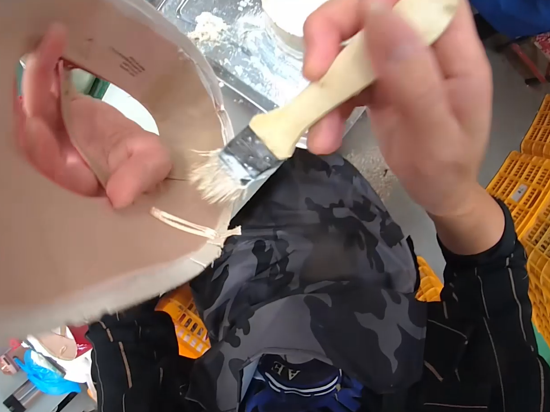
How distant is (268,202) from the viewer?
1.486 ft

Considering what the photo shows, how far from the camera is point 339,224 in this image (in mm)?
401

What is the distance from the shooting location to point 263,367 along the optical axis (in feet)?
0.732

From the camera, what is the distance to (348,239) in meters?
0.390

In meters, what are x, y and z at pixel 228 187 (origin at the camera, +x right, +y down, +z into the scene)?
(-0.023, -0.009, 0.135)

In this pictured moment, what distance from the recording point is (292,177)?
0.436m

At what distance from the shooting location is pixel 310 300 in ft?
0.838

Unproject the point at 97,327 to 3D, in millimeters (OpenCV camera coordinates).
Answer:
(-187, 135, 234)

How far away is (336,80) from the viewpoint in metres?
0.093

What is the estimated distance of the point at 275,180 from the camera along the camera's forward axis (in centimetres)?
44.6

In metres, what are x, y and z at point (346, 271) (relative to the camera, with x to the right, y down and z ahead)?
(0.103, 0.091, 0.376)

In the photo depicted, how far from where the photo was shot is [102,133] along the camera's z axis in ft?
0.470
